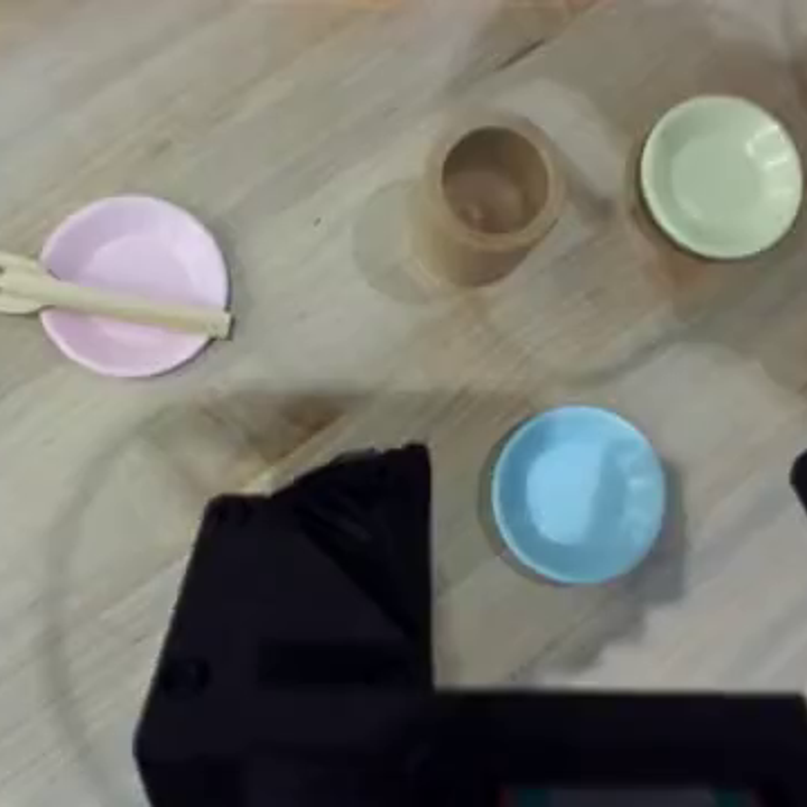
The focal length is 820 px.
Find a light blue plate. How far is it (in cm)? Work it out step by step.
Location: (577, 494)
Opposite edges: (489, 494), (669, 494)
Apparent size = 669 − 489 = 180 px
True size ≈ 8.2 cm
Distance = focal length × true size ÷ apparent size = 820 × 8.2 ÷ 180 = 37.4 cm
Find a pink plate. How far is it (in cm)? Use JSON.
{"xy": [135, 279], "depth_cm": 35.5}
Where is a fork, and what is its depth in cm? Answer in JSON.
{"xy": [81, 294], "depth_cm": 33.9}
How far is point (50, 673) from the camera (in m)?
0.339
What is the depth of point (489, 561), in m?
0.366
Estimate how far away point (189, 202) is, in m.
0.365
